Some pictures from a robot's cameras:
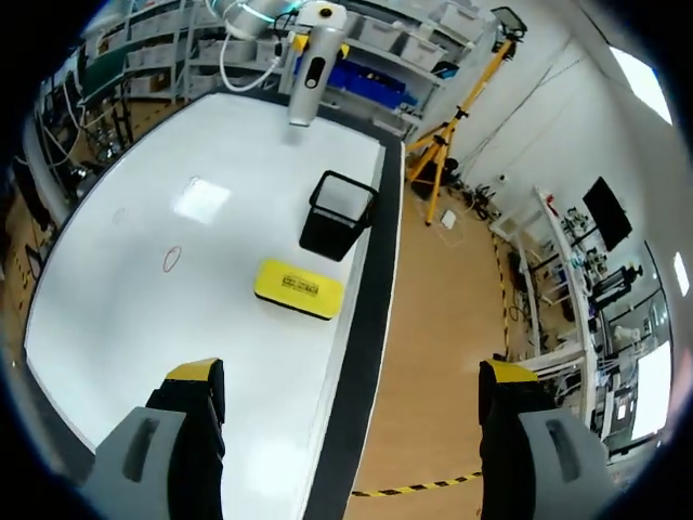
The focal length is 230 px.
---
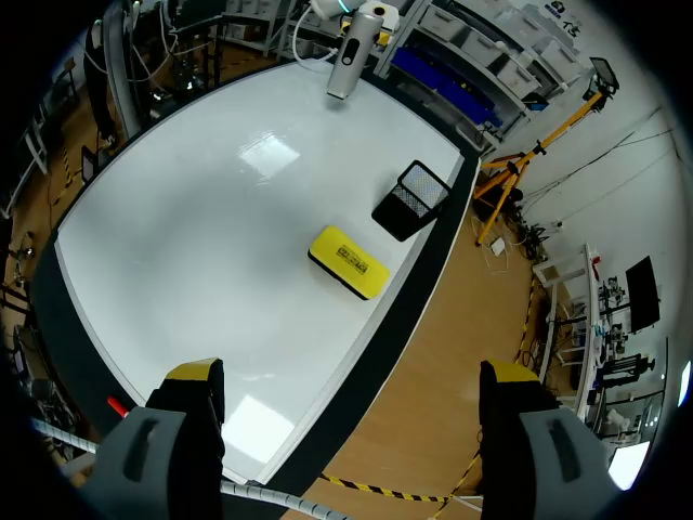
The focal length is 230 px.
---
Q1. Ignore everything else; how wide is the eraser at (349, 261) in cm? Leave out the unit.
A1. 5.4

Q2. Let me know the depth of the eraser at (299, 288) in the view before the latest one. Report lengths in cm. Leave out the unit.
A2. 27.6

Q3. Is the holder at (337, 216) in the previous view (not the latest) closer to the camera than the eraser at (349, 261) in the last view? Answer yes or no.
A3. yes

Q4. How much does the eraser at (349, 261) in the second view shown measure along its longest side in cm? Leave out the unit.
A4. 11.2

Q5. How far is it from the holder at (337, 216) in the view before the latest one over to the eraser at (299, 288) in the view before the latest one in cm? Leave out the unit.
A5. 10.0

